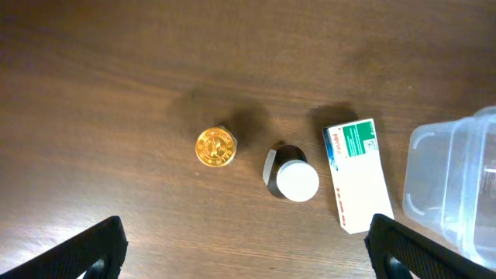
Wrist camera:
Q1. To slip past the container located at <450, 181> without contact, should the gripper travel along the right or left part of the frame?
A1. left

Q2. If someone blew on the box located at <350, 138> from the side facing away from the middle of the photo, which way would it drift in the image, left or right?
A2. left

